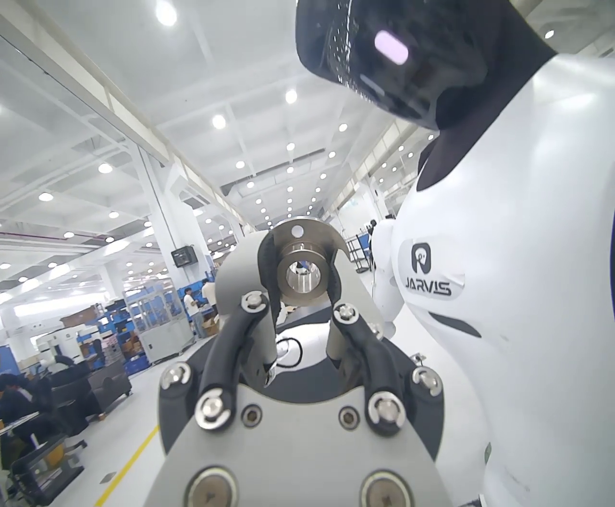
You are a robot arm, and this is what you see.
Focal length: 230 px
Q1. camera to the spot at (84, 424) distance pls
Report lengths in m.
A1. 3.01 m

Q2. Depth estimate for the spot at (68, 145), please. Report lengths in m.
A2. 3.81 m

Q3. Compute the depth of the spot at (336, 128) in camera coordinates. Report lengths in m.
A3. 6.63 m

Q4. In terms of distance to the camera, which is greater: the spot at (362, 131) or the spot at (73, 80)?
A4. The spot at (362, 131)

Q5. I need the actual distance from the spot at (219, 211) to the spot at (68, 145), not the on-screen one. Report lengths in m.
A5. 4.09 m

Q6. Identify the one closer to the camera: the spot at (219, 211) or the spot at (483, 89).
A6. The spot at (483, 89)

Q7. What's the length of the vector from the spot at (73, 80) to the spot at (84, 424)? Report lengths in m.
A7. 4.82 m

